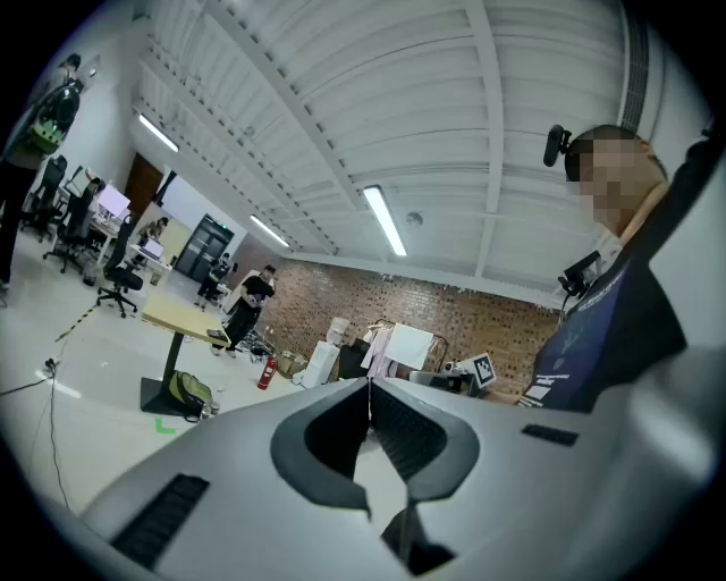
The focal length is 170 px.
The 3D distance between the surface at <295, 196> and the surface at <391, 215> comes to 2.12 metres.
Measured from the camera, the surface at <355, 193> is 2.26 metres away.
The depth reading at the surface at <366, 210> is 2.45 metres.
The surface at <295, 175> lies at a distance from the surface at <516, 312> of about 4.06 metres.
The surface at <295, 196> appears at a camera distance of 2.87 metres.
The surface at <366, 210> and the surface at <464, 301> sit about 2.09 metres from each other.
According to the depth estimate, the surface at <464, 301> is 2.52 metres from the camera.
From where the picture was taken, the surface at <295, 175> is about 2.33 metres away.
